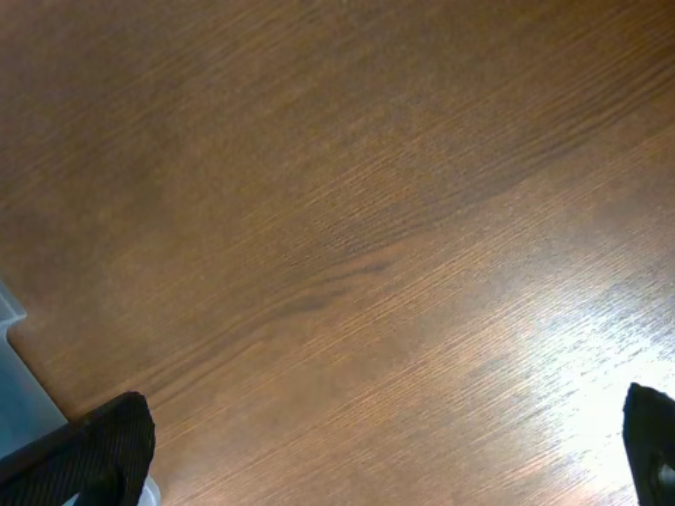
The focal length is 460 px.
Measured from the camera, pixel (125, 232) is 0.329 m away.
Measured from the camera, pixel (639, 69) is 0.305 m away.
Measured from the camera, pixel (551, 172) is 0.312 m away.
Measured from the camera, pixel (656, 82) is 0.305 m away.
